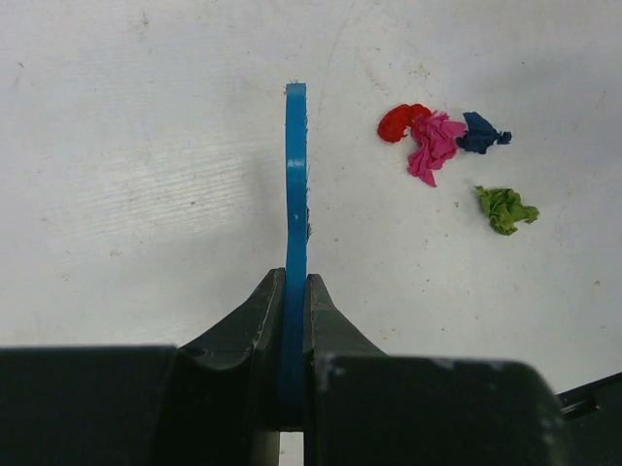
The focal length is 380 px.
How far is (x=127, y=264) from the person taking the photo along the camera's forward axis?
303 mm

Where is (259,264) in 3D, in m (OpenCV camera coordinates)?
(-0.042, 0.023, 0.326)

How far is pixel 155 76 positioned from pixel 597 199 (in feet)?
1.460

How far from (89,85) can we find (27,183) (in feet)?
0.289

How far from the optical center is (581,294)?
1.314 feet

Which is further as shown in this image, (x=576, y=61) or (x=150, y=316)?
(x=576, y=61)

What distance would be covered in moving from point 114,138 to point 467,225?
32.0 cm

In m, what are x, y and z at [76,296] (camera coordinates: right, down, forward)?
(-0.182, 0.046, 0.297)

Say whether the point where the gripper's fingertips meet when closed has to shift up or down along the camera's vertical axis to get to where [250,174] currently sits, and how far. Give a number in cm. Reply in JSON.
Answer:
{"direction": "up", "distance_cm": 7.0}

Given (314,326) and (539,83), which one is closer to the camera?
(314,326)

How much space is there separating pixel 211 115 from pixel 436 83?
207 mm

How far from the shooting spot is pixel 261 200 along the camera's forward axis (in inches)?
12.74

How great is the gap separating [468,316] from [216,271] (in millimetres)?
245

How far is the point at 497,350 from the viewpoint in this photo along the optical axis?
38.2cm

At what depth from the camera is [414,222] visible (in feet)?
1.164

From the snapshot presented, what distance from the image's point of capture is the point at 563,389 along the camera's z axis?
1.320ft

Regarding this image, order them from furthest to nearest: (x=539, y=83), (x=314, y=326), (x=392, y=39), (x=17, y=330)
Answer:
(x=539, y=83)
(x=392, y=39)
(x=17, y=330)
(x=314, y=326)

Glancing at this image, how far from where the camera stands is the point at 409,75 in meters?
0.346

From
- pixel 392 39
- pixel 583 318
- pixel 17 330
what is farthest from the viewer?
pixel 583 318

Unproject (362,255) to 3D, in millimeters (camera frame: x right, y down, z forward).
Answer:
(49, 17, 346)

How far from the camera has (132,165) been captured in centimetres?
30.0

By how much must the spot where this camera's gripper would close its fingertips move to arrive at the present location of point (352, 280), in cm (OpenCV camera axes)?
(4.4, 2.1, 19.5)

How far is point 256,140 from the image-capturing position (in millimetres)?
320

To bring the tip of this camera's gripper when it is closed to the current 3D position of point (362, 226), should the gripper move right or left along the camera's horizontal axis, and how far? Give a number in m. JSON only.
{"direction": "right", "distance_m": 0.053}

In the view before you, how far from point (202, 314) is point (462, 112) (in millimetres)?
299

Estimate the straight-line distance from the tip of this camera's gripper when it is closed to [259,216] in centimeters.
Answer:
18.2
